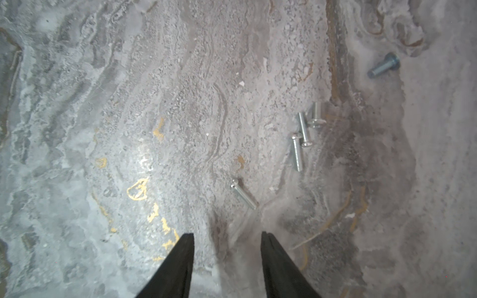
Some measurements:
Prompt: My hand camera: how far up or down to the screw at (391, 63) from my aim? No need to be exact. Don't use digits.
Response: Up eight centimetres.

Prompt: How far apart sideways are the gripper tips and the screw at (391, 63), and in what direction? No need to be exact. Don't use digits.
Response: Right eleven centimetres.

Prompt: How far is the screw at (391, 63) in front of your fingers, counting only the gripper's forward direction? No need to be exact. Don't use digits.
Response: Six centimetres.

